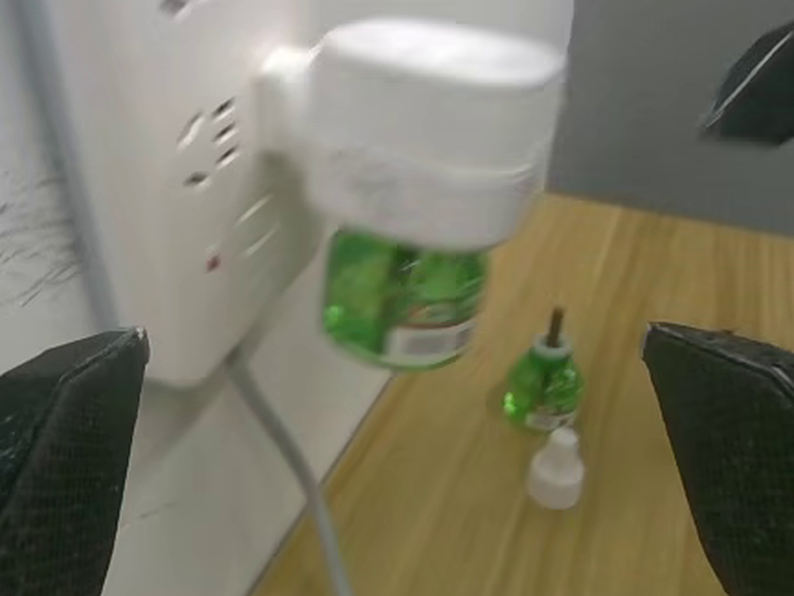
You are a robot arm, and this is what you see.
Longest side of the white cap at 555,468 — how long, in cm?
4.0 cm
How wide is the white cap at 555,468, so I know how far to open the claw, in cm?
2.6 cm
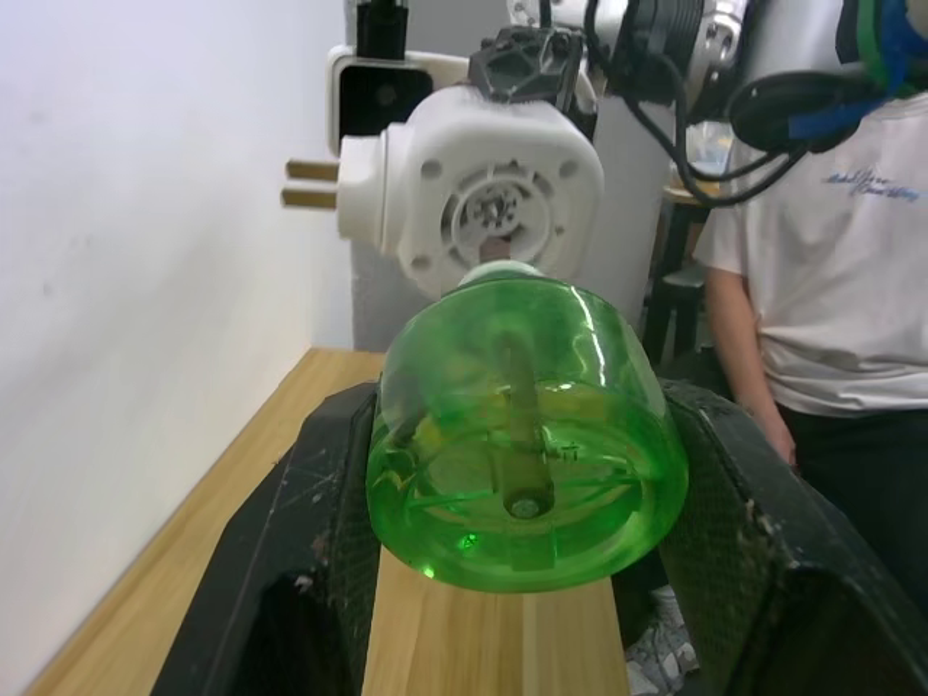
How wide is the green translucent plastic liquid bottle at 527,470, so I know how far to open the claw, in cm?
3.9 cm
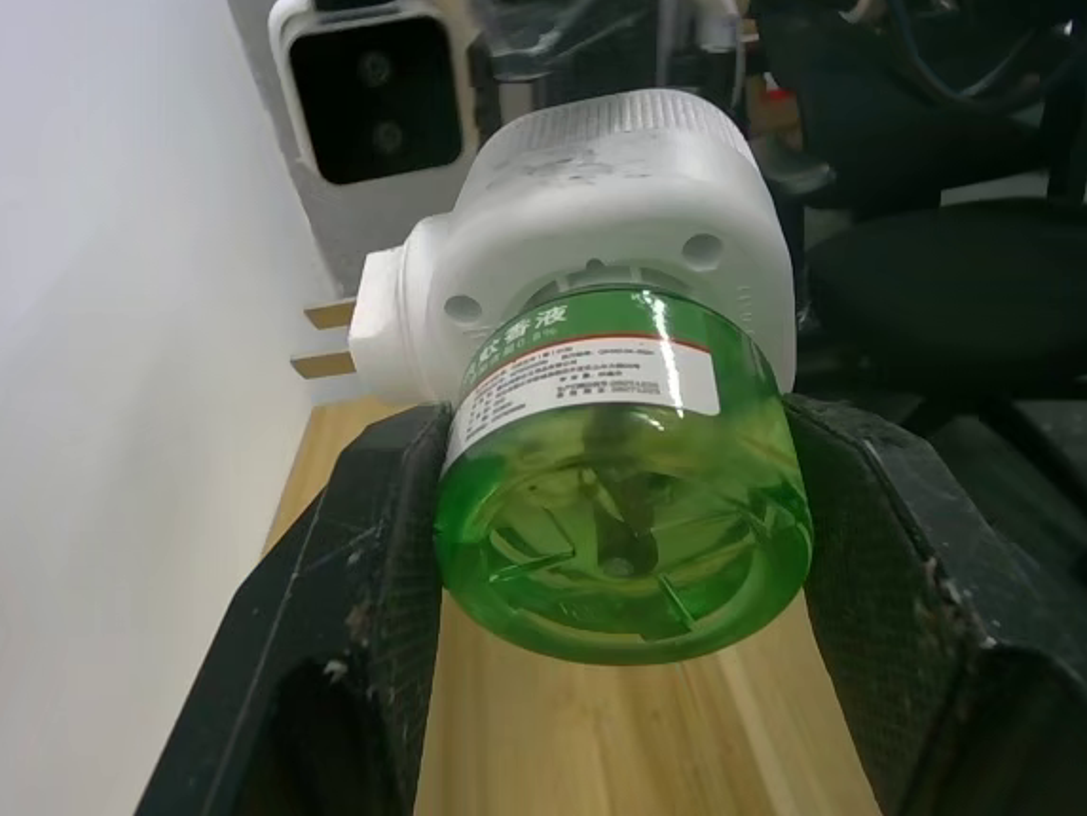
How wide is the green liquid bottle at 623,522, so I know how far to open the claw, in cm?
3.6 cm
